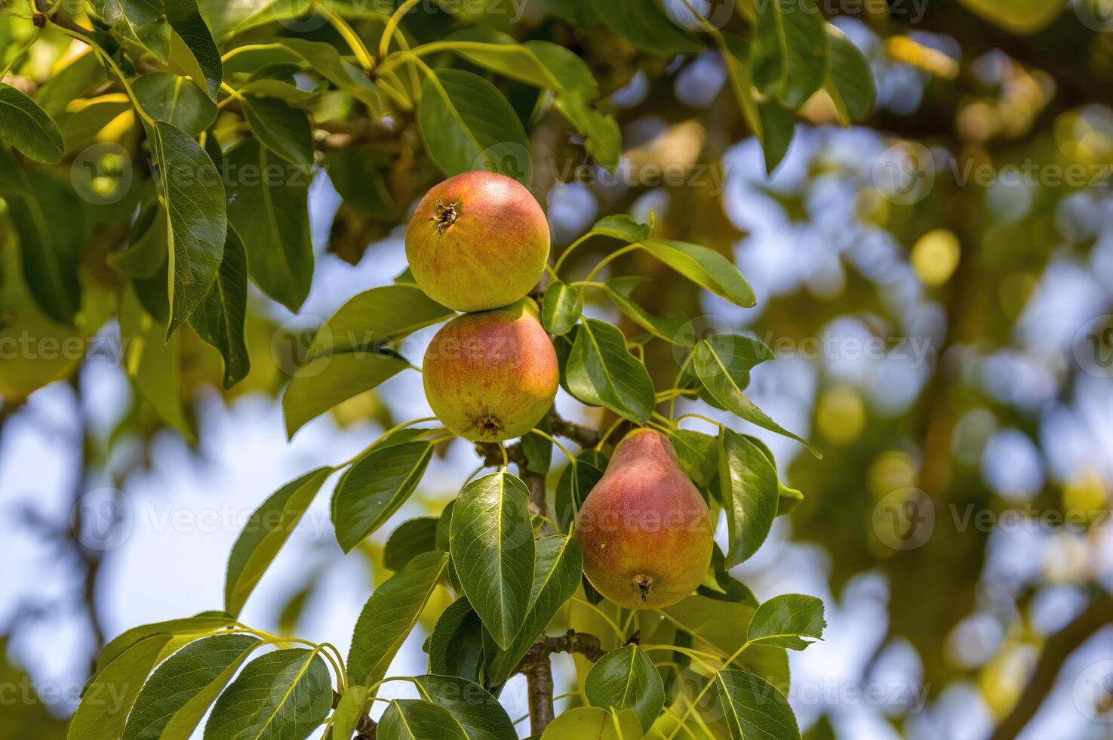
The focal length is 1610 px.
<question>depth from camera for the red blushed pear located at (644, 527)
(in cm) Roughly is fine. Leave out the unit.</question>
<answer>72</answer>
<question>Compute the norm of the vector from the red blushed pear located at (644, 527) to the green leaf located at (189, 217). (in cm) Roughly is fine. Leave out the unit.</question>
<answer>25</answer>
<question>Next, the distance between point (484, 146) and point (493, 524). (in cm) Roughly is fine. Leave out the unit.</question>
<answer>25</answer>
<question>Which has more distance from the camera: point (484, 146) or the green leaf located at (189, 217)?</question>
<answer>point (484, 146)</answer>
